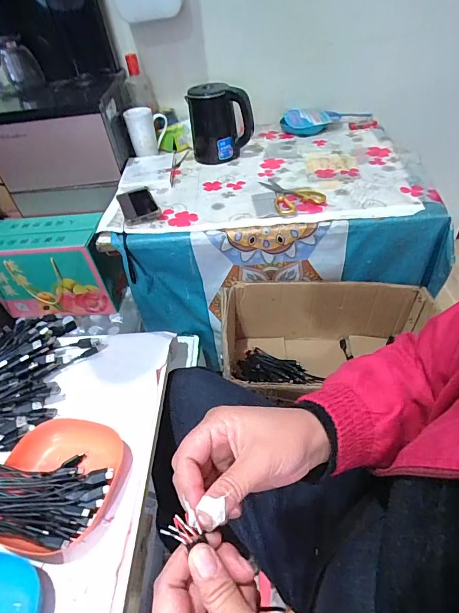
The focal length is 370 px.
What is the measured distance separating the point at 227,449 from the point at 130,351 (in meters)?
0.326

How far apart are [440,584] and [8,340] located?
0.617 metres

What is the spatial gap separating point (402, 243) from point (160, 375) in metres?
0.558

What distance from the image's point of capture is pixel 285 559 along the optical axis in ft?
1.404

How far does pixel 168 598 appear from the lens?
0.692 ft

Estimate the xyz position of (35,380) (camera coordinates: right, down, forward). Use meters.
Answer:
(-0.278, 0.107, 0.532)

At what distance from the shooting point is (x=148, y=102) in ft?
3.425

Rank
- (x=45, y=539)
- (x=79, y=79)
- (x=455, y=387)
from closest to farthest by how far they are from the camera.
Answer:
1. (x=455, y=387)
2. (x=45, y=539)
3. (x=79, y=79)

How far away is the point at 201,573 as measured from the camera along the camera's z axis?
21.9cm

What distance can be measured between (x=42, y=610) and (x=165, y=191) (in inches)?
31.17

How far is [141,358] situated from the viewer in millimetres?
555

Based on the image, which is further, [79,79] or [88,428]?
[79,79]

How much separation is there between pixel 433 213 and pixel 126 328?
800mm

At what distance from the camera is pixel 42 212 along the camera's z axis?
1041 millimetres

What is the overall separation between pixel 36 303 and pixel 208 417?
0.923m

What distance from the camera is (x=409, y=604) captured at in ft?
0.731

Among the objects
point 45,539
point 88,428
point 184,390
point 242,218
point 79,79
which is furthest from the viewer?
point 79,79

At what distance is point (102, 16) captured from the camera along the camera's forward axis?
0.944 m

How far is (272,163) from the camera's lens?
3.120ft

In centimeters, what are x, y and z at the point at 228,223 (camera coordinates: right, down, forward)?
(-0.2, -17.4, 77.0)

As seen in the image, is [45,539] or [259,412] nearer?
[259,412]

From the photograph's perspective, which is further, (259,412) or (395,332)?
(395,332)

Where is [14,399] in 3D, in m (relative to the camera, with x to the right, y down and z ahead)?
(-0.297, 0.129, 0.510)
